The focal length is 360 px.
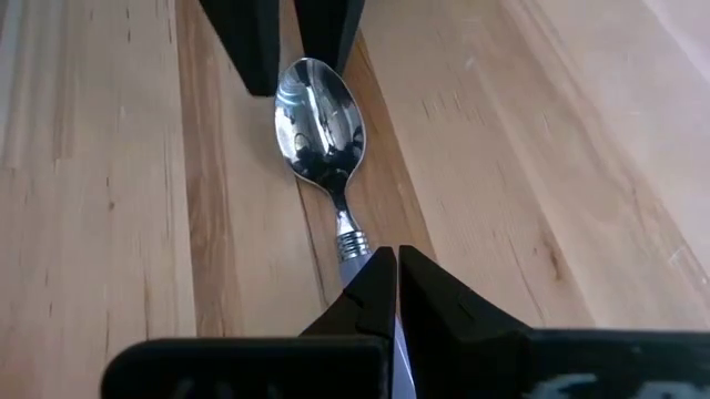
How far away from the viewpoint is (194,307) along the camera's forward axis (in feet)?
0.422

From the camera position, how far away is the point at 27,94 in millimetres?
167

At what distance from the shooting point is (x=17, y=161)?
0.154 metres

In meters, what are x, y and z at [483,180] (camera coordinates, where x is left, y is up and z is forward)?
(-0.048, 0.008, 0.141)

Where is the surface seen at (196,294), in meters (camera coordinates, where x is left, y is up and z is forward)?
(0.060, -0.034, 0.130)

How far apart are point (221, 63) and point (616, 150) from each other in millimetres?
176

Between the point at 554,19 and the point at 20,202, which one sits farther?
the point at 554,19

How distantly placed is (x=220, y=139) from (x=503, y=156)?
0.118 meters

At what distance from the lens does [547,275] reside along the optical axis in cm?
12.7

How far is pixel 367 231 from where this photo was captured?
0.446 ft

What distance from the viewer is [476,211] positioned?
5.39 inches

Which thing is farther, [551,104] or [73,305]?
[551,104]

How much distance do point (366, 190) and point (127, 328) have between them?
0.100 meters

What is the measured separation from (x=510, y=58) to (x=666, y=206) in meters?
0.086

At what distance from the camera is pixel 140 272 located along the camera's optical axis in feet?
0.440

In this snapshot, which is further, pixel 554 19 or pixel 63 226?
pixel 554 19

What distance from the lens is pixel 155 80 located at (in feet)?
0.549
